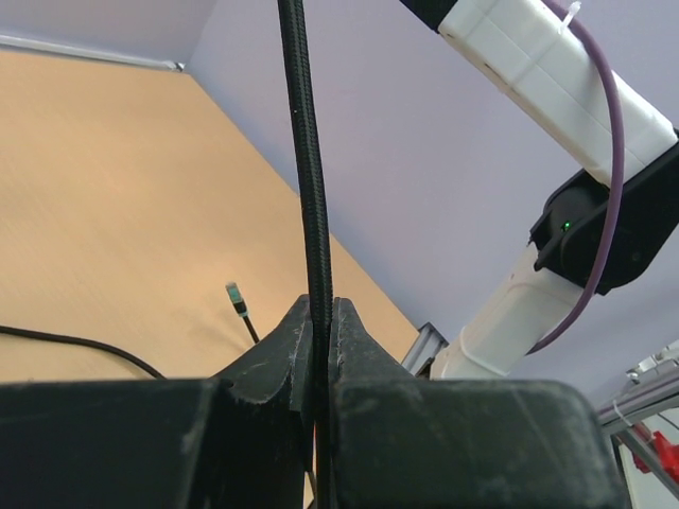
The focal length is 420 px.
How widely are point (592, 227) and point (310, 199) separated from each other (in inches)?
11.21

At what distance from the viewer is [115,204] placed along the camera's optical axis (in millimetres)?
515

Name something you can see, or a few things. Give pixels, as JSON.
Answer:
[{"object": "black cable", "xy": [309, 180]}]

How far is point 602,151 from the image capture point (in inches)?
12.05

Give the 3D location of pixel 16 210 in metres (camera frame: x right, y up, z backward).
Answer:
(-0.340, 0.052, -0.427)

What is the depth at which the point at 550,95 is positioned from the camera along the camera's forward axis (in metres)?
0.295

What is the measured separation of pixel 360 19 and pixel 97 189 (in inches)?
19.48

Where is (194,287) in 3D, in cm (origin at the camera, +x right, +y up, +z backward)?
(-18.4, -3.4, -51.5)

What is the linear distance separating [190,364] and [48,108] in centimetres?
39.8

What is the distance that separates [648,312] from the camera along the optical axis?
0.645 meters

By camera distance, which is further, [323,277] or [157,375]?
[157,375]

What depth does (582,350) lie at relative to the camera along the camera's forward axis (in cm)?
70.3

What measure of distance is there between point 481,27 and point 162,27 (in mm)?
690

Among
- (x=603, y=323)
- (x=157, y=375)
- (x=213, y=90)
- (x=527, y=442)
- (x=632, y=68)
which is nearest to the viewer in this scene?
(x=527, y=442)

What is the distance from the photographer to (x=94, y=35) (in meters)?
0.677

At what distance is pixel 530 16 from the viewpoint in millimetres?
275

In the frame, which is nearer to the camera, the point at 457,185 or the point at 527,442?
the point at 527,442

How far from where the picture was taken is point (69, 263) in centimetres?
42.9
